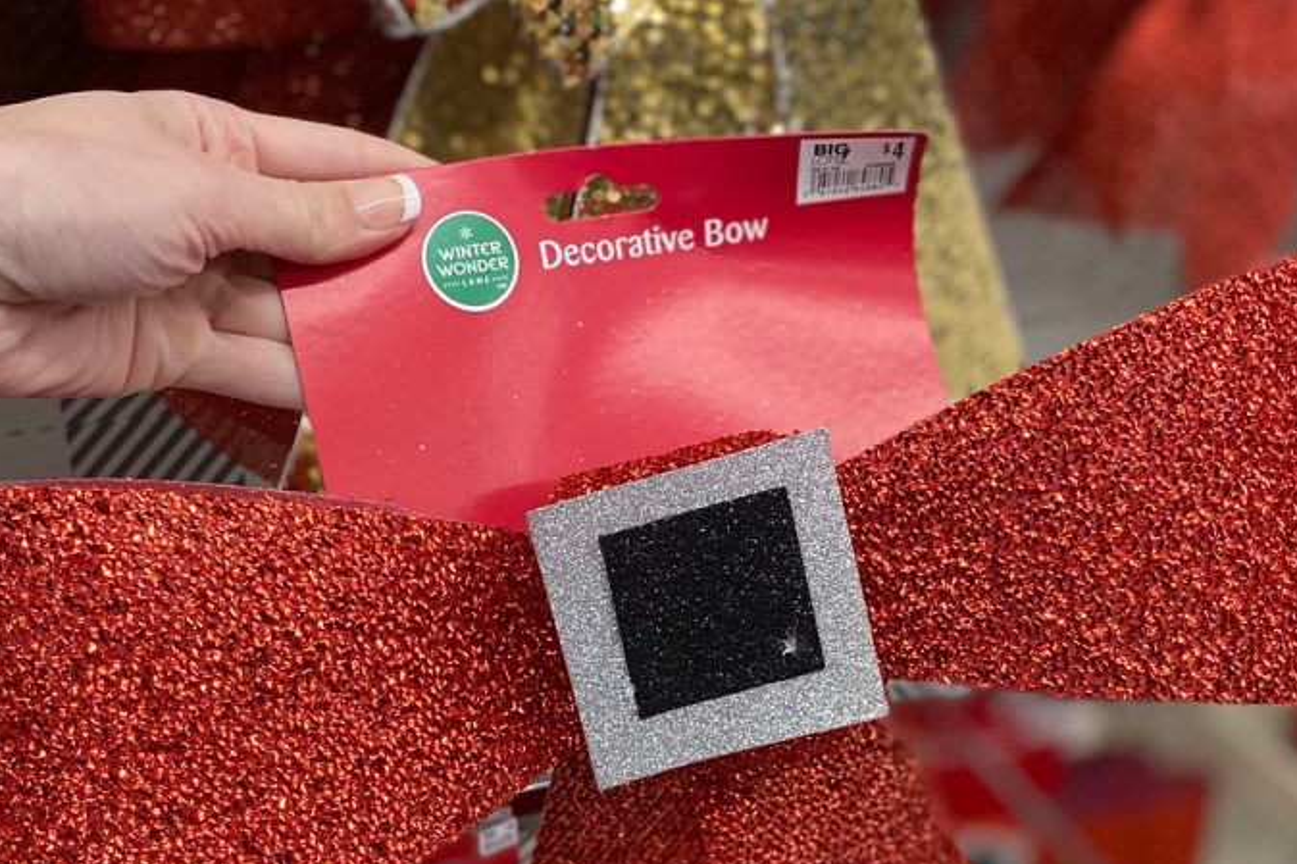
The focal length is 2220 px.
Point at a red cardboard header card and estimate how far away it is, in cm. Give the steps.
Location: (616, 316)
Edge pixels: (303, 385), (909, 251)
Apparent size = sqrt((909 - 303)^2 + (385 - 251)^2) = 621 px
True size ≈ 13.2 cm
Distance from the camera = focal length * true size / apparent size = 2220 * 13.2 / 621 = 47.2 cm
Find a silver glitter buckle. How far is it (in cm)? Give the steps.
Location: (712, 607)
Edge pixels: (568, 676), (851, 541)
Apparent size = sqrt((851 - 568)^2 + (676 - 541)^2) = 314 px
True size ≈ 6.2 cm
Distance from the camera = focal length * true size / apparent size = 2220 * 6.2 / 314 = 43.8 cm
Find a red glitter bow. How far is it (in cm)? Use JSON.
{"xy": [447, 686], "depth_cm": 45.1}
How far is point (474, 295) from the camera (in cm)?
46.3
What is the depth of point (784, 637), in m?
0.445
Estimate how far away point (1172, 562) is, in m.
0.464
